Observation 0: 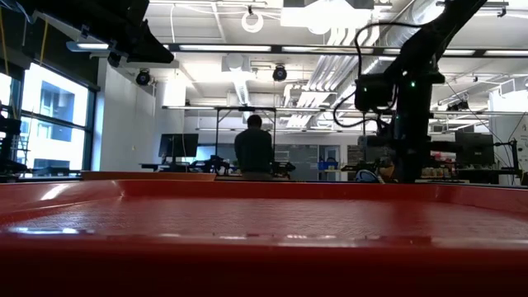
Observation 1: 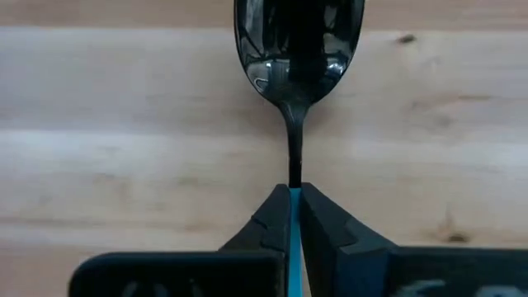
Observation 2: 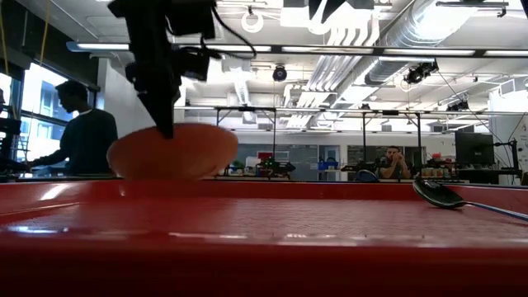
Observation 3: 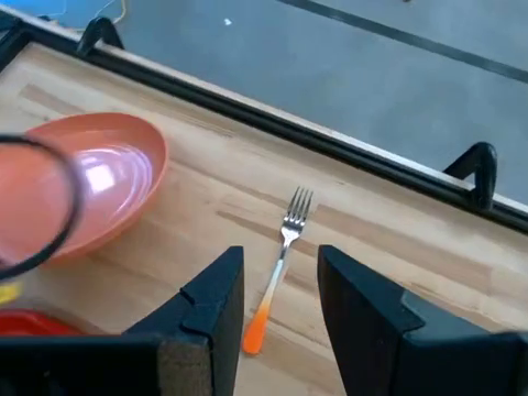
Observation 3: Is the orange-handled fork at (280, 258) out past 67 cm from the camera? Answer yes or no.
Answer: No.
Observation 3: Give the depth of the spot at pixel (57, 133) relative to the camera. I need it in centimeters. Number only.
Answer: 47
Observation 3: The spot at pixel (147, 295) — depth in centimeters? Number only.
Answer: 42
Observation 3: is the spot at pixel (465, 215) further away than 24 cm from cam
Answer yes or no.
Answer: Yes.
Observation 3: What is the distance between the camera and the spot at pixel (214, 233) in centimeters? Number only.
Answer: 45
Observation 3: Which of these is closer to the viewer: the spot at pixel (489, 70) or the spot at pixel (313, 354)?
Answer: spot at pixel (313, 354)
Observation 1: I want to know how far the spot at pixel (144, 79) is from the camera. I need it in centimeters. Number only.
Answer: 12
